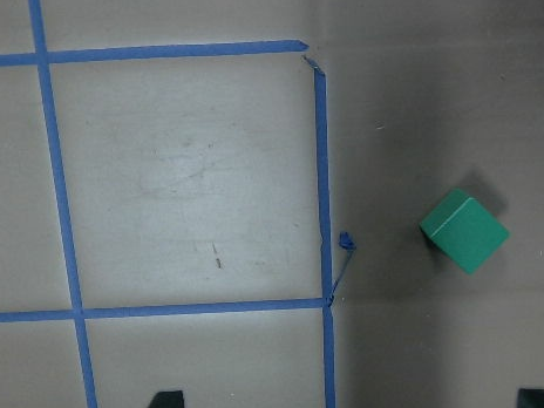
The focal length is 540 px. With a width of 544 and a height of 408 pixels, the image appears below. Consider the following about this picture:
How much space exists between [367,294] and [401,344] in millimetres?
62

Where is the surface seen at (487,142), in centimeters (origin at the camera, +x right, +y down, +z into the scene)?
(19.4, -5.6, 47.7)

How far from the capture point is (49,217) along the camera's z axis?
517 mm

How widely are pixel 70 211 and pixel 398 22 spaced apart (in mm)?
338

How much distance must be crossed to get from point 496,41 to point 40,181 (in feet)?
1.390

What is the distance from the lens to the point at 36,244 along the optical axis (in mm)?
524

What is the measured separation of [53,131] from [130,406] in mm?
278

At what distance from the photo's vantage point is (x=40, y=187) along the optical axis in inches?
20.12

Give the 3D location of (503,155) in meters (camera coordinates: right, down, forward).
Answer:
(0.209, -0.044, 0.479)

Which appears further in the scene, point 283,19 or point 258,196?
point 258,196

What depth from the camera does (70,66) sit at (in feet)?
1.593

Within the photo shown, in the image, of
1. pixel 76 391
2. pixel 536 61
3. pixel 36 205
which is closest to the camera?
pixel 536 61

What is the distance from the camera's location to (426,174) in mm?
487

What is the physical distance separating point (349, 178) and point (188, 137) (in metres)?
0.150

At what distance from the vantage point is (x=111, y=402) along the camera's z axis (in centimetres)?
55.6

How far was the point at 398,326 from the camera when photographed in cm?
52.1

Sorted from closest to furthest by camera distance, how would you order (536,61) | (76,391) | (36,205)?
(536,61) < (36,205) < (76,391)

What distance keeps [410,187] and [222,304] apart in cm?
21.1

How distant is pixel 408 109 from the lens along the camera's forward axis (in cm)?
47.6

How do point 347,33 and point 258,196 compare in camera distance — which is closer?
point 347,33

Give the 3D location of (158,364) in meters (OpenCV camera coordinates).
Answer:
(-0.111, 0.157, 0.544)

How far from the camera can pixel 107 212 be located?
0.513 meters
